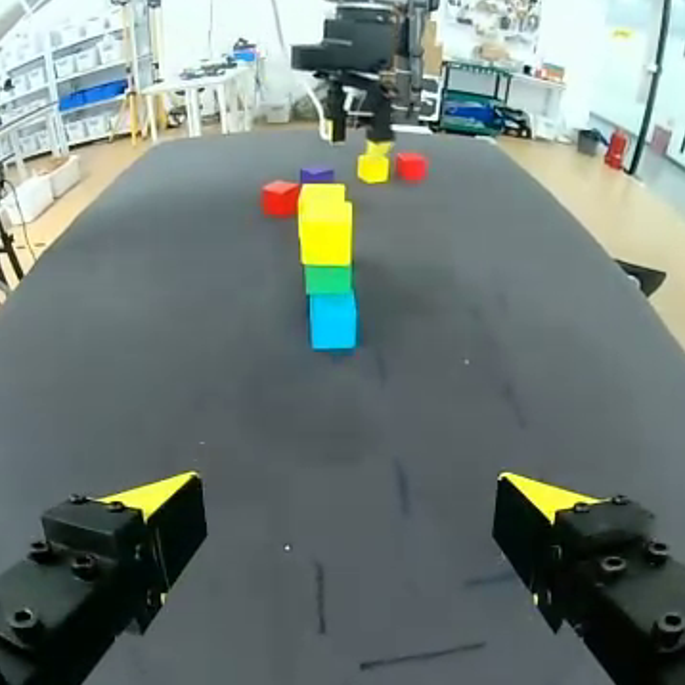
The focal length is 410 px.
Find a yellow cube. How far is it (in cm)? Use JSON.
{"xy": [324, 228], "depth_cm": 23.1}
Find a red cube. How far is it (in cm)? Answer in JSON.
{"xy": [282, 194], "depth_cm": 40.6}
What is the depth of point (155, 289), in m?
0.316
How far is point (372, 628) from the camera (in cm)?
14.7
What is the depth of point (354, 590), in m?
0.161
